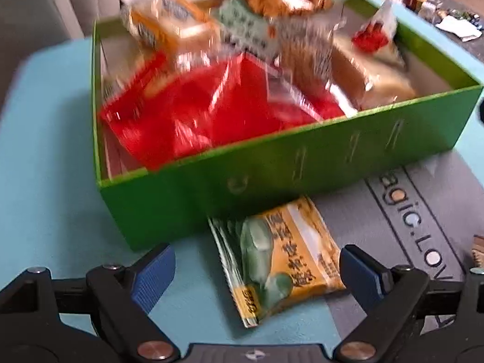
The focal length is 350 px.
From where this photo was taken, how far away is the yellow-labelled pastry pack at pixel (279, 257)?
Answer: Close to 18.8 centimetres.
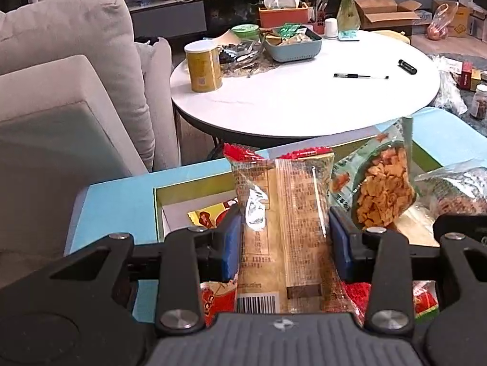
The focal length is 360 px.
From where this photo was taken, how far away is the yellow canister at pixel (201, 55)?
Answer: Close to 84.6 centimetres.
